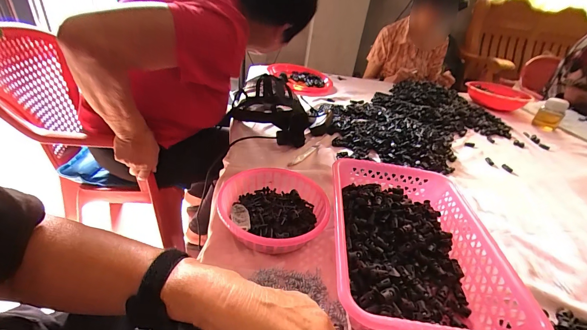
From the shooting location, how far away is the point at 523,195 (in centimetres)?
62.6

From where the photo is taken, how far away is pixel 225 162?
593 millimetres

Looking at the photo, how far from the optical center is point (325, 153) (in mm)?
664

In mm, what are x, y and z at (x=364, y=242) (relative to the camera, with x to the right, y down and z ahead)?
(104, 113, 408)

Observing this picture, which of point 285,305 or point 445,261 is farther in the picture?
point 445,261

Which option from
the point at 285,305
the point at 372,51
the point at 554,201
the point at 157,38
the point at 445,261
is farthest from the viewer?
the point at 372,51

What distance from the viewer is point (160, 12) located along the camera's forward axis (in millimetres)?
430

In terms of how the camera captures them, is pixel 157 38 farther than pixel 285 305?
Yes

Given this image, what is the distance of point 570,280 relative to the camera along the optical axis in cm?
43.7

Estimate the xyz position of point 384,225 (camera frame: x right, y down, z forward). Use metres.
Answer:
(0.141, 0.093, 0.434)

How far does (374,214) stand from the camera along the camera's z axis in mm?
445

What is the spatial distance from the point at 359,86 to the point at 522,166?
0.66 metres

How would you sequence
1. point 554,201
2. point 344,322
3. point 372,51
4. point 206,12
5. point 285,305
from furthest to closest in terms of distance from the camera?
point 372,51, point 554,201, point 206,12, point 344,322, point 285,305

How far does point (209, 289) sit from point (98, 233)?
0.13 metres

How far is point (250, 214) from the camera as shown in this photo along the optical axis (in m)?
0.44

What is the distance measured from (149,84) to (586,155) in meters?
1.21

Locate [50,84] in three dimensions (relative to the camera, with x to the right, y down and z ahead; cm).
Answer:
(-57.8, -19.2, 66.6)

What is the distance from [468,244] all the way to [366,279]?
0.18m

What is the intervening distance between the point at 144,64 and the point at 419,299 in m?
0.57

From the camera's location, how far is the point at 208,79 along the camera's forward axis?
24.27 inches

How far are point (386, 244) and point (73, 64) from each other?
0.53 metres

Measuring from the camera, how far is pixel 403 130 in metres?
0.73
